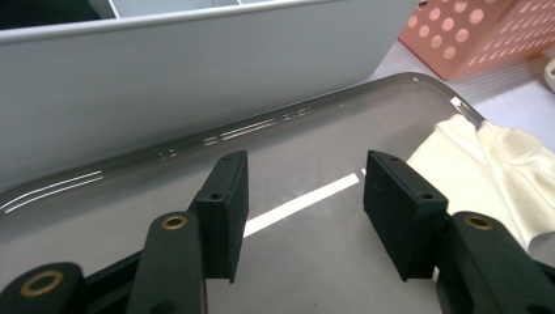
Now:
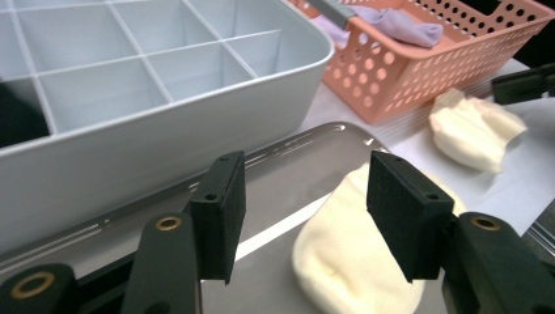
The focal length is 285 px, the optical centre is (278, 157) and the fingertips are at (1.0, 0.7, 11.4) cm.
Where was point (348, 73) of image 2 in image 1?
[429, 20]
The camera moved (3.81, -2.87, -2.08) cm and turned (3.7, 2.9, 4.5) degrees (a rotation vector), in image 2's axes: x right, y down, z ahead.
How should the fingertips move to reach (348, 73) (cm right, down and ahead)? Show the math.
Match in image 1: (429, 20)
Lens distortion: small
Without the rotation = (429, 20) rotated by (-3.7, -2.9, -4.5) degrees = (397, 35)
Disparity in x = 397 - 348 = 49 px
Pixels from centre = 397 - 278 = 119 px
Depth = (focal length * move right - pixels from centre * move ahead) / disparity = (285 * 3.81 - 119 * (-2.08)) / 49 = (1085.85 - (-247.52)) / 49 = 1333.37 / 49 = 27.2 cm
Right of the camera = (x - centre x) * depth / focal length = (348 - 278) * 27.2 / 285 = 6.7 cm
Down from the camera = (y - centre y) * depth / focal length = (73 - 157) * 27.2 / 285 = -8.0 cm
Offset = (right, down, depth) - fingertips = (6.7, -8.0, 27.2) - (1.0, 0.7, 11.4) = (5.7, -8.7, 15.8) cm
Between the fingers? no
